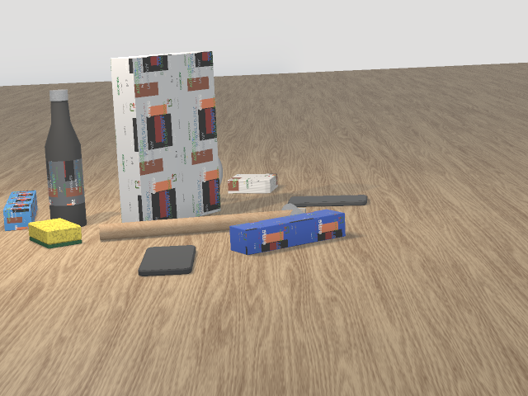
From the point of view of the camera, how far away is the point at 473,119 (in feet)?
10.490

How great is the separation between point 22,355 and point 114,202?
0.924 meters

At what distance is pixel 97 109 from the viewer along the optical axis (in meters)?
4.224

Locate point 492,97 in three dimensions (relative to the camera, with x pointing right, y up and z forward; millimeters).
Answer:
(855, 376, 3921)

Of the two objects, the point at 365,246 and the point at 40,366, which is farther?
the point at 365,246

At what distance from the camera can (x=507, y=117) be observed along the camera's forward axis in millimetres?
3199

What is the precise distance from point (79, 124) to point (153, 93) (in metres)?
1.975

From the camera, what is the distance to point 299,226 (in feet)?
5.079

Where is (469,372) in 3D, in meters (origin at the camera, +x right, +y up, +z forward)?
(0.192, -0.163, 0.978)

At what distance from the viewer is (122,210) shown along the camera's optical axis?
5.684ft

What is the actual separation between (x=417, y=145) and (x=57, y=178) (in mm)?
1155

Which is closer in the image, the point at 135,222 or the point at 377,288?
the point at 377,288

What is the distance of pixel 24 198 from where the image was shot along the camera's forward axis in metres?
1.862

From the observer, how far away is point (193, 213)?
1.801 meters

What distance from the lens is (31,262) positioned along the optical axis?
1519 mm

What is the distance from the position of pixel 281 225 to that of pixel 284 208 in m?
0.213

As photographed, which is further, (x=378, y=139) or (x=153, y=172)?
(x=378, y=139)
